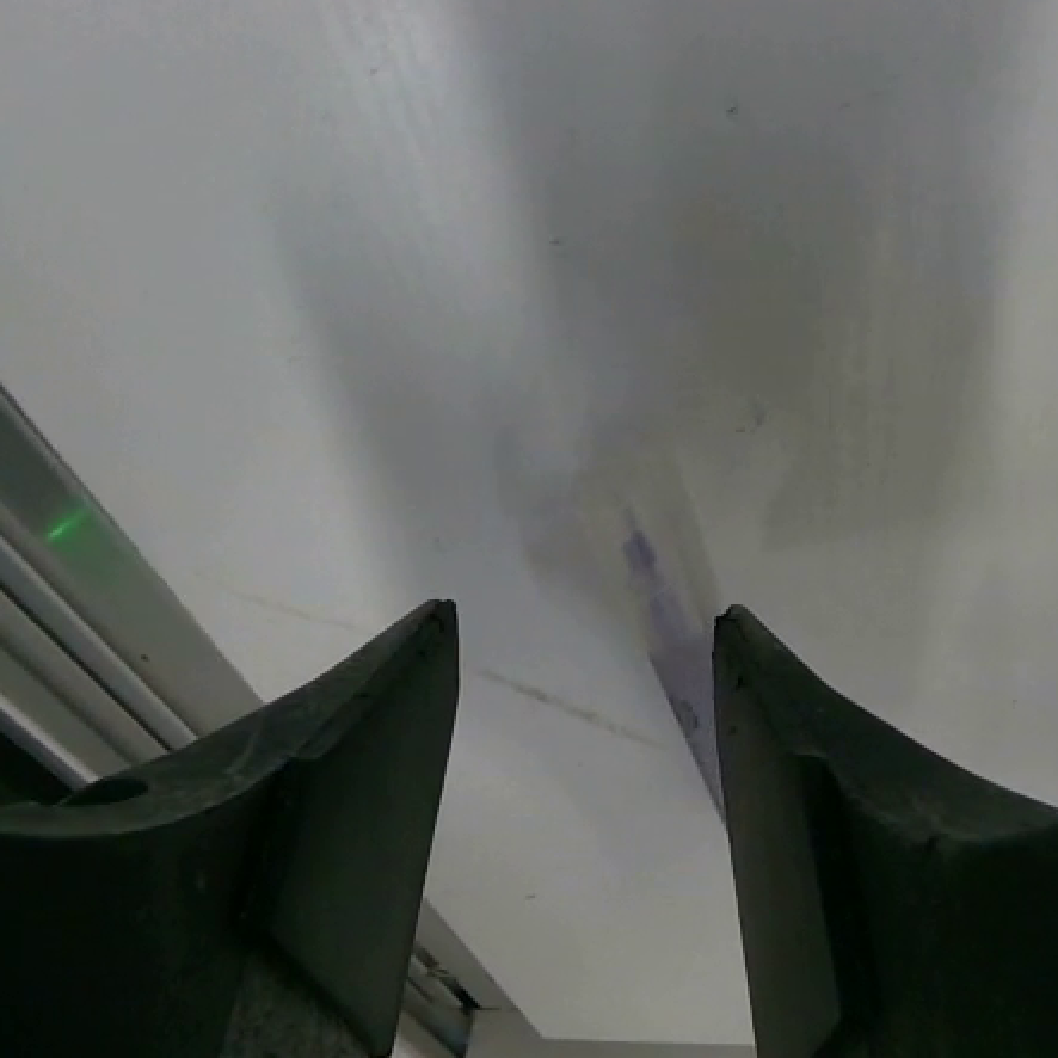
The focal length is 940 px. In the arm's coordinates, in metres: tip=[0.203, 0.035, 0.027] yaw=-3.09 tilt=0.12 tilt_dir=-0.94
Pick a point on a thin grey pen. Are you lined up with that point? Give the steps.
Thin grey pen: at (667, 629)
Spot straight below the gripper: (592, 537)
Error right in the picture ≈ 0.014 m
Error up in the picture ≈ -0.024 m
Picture right, in the arm's axes = (cos(yaw), sin(yaw)) = (cos(-3.09), sin(-3.09)) = (-0.999, -0.052)
Picture up, in the arm's axes = (-sin(yaw), cos(yaw)) = (0.052, -0.999)
Move = error right × picture right + error up × picture up = 0.014 × (-0.999, -0.052) + (-0.024) × (0.052, -0.999) = (-0.015, 0.023) m
New position = tip + move = (0.203, 0.035) + (-0.015, 0.023) = (0.188, 0.058) m
Distance to move = √((-0.015)² + 0.023²) = 0.027 m
Lined up (within 0.02 m)? 0.027 ≥ 0.02, so no
